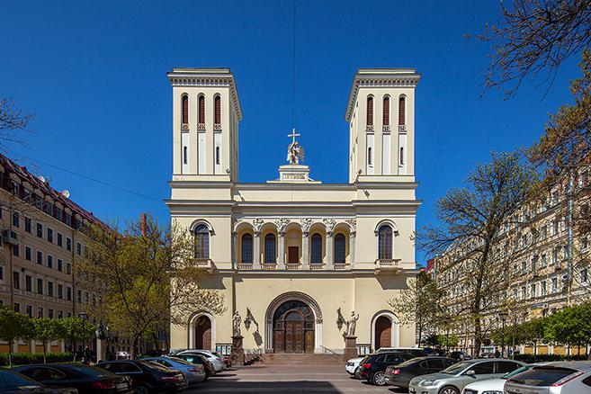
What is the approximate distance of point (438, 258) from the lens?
1138 inches

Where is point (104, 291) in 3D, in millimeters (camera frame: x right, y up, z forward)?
(-11455, -5700, 33156)

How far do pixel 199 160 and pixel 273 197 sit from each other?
22.9 feet

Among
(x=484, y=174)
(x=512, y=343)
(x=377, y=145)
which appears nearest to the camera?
(x=484, y=174)

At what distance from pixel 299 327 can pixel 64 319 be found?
62.0 ft

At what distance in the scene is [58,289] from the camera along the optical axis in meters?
53.4

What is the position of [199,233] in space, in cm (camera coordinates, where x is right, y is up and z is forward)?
(-798, -302, 4578)

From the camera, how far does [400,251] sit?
45.2 m

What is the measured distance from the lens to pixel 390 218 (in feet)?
150

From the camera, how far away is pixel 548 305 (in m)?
42.7

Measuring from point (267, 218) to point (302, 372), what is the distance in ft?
58.4

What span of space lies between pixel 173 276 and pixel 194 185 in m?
15.0

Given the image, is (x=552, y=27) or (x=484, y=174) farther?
(x=484, y=174)

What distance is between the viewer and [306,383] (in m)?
23.6

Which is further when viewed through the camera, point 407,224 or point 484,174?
point 407,224

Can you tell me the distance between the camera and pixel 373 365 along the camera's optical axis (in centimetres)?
2381

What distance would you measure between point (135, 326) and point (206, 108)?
22.1 metres

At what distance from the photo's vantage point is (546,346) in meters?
42.6

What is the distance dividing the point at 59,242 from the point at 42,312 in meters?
7.50

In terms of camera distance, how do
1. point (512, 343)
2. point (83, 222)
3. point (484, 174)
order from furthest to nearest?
point (83, 222), point (512, 343), point (484, 174)

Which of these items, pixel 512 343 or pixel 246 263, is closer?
pixel 512 343

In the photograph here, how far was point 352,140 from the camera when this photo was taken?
5322 centimetres

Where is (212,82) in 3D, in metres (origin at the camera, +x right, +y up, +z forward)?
(-7.04, 9.76, 46.97)
